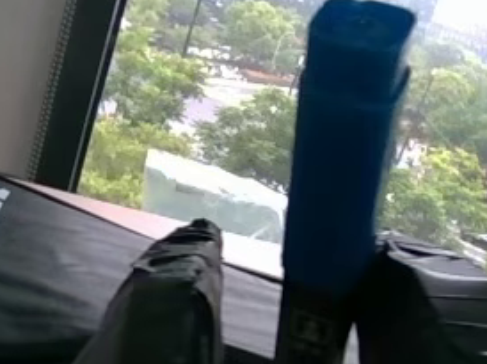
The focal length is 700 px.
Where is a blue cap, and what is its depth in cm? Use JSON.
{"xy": [354, 79], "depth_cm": 7.5}
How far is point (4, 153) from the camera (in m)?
0.722
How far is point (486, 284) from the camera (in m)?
0.077
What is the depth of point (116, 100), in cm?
86.7
